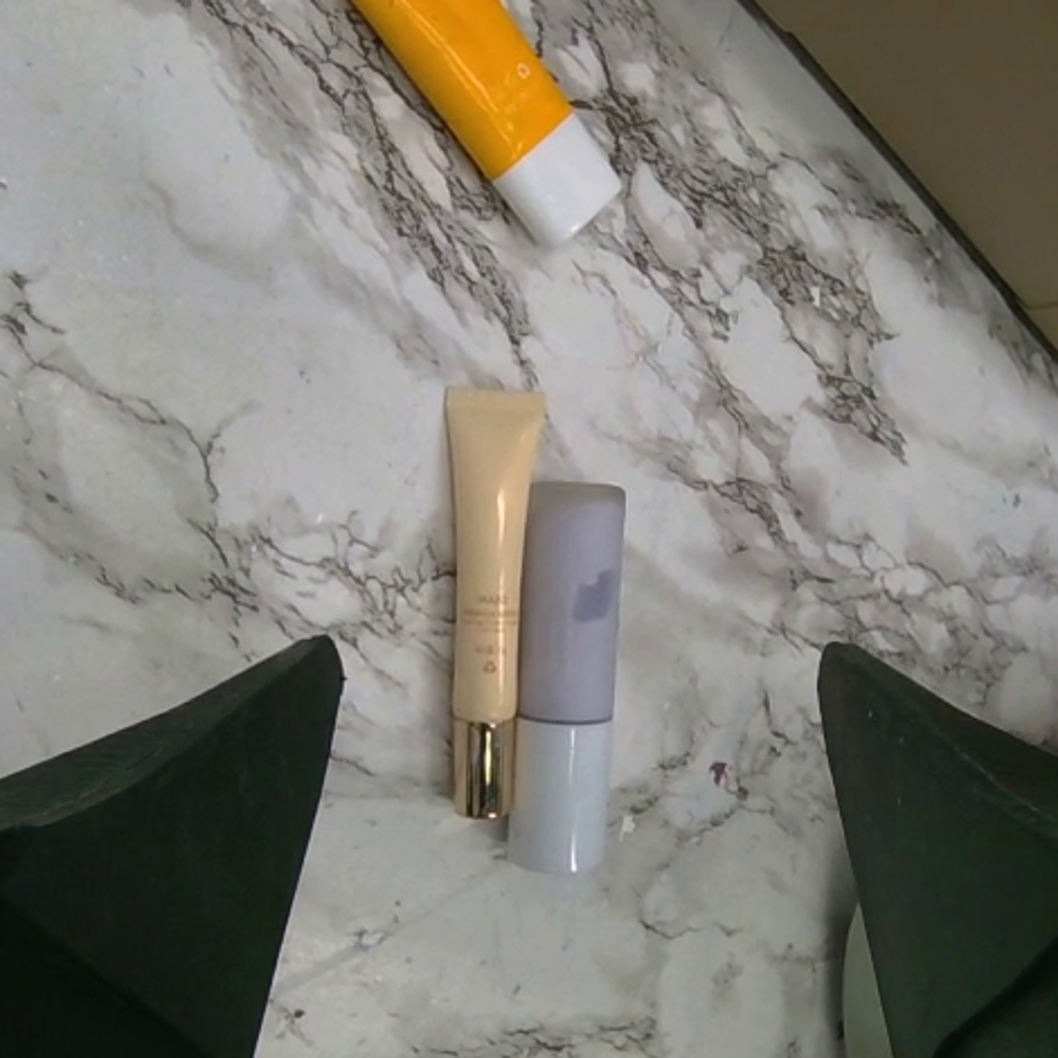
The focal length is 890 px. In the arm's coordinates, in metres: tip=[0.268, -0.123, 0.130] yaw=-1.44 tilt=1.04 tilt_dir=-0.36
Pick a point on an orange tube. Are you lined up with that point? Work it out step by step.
Orange tube: pixel (480, 91)
Where the gripper would land if it went straight down: (321, 617)
Error right in the image ≈ 0.038 m
Error up in the image ≈ 0.148 m
Image right, in the arm's axes = (cos(yaw), sin(yaw)) = (cos(-1.44), sin(-1.44)) = (0.130, -0.991)
Image up, in the arm's axes = (-sin(yaw), cos(yaw)) = (0.991, 0.130)
Move = error right × image right + error up × image up = 0.038 × (0.130, -0.991) + 0.148 × (0.991, 0.130) = (0.152, -0.018) m
New position = tip + move = (0.268, -0.123) + (0.152, -0.018) = (0.420, -0.141) m
Length of the move = √(0.152² + (-0.018)²) = 0.153 m
Lined up (within 0.02 m)? 0.153 ≥ 0.02, so no
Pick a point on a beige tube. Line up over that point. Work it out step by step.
Beige tube: pixel (489, 563)
Where the gripper would land if it went straight down: (321, 617)
Error right in the image ≈ 0.044 m
Error up in the image ≈ 0.014 m
Image right, in the arm's axes = (cos(yaw), sin(yaw)) = (cos(-1.44), sin(-1.44)) = (0.130, -0.991)
Image up, in the arm's axes = (-sin(yaw), cos(yaw)) = (0.991, 0.130)
Move = error right × image right + error up × image up = 0.044 × (0.130, -0.991) + 0.014 × (0.991, 0.130) = (0.020, -0.042) m
New position = tip + move = (0.268, -0.123) + (0.020, -0.042) = (0.288, -0.165) m
Length of the move = √(0.020² + (-0.042)²) = 0.047 m
Lined up to begin with (within 0.02 m)? 0.047 ≥ 0.02, so no
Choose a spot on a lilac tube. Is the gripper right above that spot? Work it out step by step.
Lilac tube: pixel (566, 653)
Where the gripper would land if it went straight down: (321, 617)
Error right in the image ≈ 0.063 m
Error up in the image ≈ -0.012 m
Image right, in the arm's axes = (cos(yaw), sin(yaw)) = (cos(-1.44), sin(-1.44)) = (0.130, -0.991)
Image up, in the arm's axes = (-sin(yaw), cos(yaw)) = (0.991, 0.130)
Move = error right × image right + error up × image up = 0.063 × (0.130, -0.991) + (-0.012) × (0.991, 0.130) = (-0.004, -0.064) m
New position = tip + move = (0.268, -0.123) + (-0.004, -0.064) = (0.264, -0.187) m
Length of the move = √((-0.004)² + (-0.064)²) = 0.064 m
Lined up (within 0.02 m)? 0.064 ≥ 0.02, so no
